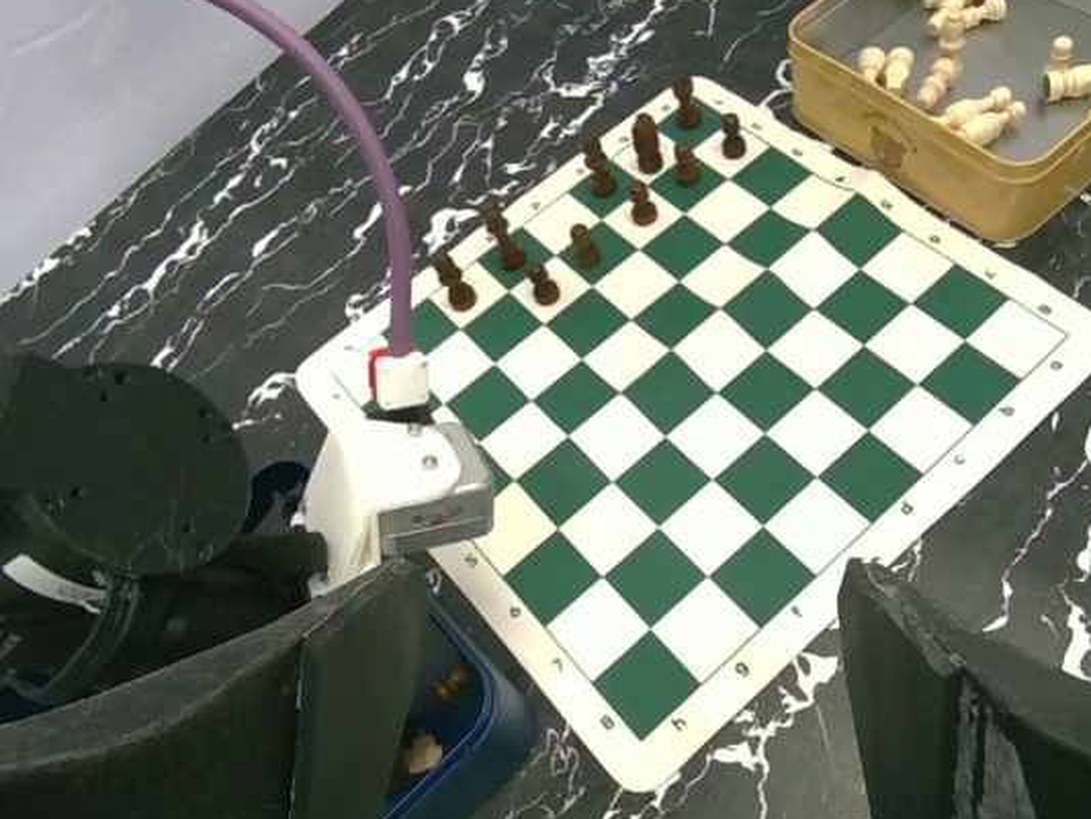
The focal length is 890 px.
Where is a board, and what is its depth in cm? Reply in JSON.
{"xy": [776, 379], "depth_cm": 47.3}
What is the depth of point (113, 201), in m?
0.649
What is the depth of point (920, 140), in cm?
48.3
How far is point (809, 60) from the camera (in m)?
0.519
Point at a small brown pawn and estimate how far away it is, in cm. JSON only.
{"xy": [643, 211], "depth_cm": 53.8}
